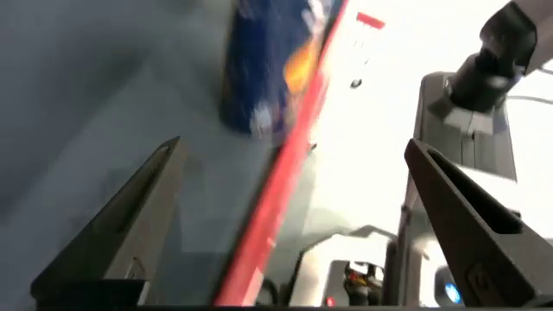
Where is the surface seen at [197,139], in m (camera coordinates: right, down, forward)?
(-0.061, -0.017, 0.223)

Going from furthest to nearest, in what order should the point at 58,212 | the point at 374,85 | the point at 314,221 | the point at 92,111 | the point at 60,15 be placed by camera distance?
the point at 374,85 > the point at 314,221 > the point at 60,15 > the point at 92,111 > the point at 58,212

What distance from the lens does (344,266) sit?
0.986 metres

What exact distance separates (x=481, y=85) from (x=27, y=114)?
0.560 meters

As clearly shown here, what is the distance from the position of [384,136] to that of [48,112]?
1.507m

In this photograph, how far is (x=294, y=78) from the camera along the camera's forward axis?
19.4cm

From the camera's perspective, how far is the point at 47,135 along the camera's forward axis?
0.209 m

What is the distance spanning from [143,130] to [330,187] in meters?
1.197

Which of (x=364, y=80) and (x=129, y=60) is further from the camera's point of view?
(x=364, y=80)

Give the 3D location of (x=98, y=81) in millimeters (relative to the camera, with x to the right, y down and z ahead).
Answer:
(-148, -67, 237)

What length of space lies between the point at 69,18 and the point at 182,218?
0.226 m

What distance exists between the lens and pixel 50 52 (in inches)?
9.64

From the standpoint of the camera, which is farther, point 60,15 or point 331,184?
point 331,184

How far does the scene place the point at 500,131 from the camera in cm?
46.6

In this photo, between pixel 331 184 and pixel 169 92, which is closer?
pixel 169 92

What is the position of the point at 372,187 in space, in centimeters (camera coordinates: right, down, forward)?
(46.9, 12.7, 136.2)

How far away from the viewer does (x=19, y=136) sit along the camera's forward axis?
206 mm

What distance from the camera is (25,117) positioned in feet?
0.701

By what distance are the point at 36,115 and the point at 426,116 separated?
1.693ft

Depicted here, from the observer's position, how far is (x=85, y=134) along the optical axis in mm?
213

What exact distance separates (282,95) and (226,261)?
0.393ft

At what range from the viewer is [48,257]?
17.2 centimetres

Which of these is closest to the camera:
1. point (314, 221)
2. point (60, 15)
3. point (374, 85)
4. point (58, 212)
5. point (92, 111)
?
point (58, 212)
